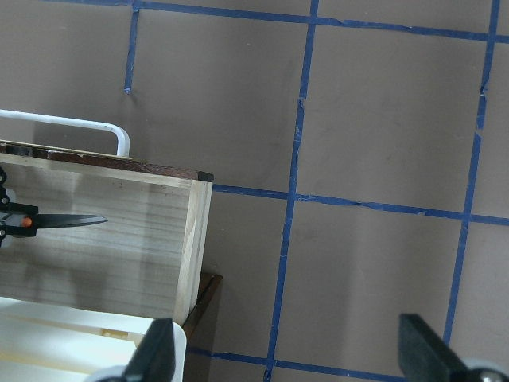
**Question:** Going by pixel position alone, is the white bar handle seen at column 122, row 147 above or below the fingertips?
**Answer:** The white bar handle seen at column 122, row 147 appears above the fingertips in the picture.

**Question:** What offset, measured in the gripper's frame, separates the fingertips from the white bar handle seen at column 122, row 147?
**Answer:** Using the gripper's own axes, the move from the fingertips to the white bar handle seen at column 122, row 147 is 0.145 m left, 0.082 m up and 0.214 m forward.

